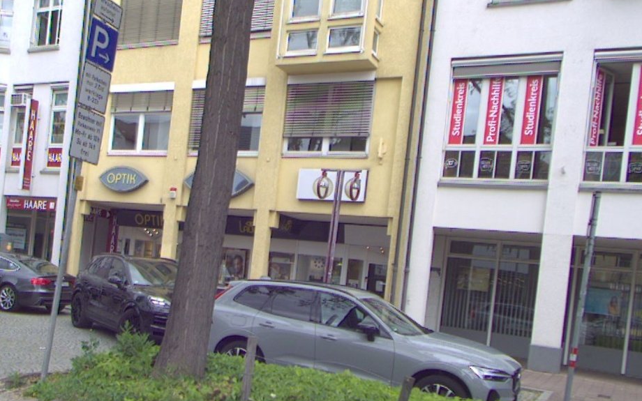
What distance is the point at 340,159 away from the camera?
1899cm

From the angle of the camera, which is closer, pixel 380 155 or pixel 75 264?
pixel 380 155

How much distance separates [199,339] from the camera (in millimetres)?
7152

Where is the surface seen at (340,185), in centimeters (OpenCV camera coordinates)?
(40, -33, 1640)

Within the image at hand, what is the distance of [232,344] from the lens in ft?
32.5

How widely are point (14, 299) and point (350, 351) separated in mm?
10306

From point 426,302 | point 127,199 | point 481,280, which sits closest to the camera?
point 426,302

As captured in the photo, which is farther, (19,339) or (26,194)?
(26,194)

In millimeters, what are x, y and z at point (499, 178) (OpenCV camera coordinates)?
(4981, -521, 20621)

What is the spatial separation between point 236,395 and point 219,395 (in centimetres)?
19

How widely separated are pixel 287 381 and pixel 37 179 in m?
19.3

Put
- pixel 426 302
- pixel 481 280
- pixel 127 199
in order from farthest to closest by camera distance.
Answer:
pixel 127 199 > pixel 481 280 > pixel 426 302

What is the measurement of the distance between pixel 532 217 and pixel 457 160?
89.9 inches

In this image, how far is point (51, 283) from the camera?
16.1m

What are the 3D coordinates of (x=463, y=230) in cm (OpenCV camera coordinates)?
(349, 76, 1792)

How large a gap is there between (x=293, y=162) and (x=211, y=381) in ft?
42.5

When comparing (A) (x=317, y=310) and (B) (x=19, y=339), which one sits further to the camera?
(B) (x=19, y=339)

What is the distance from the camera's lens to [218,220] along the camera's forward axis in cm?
731

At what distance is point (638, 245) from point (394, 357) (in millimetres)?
10485

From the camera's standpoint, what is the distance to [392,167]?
18.4 meters

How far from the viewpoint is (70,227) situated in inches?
877

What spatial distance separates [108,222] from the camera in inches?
1062

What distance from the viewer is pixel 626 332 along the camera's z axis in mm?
18047
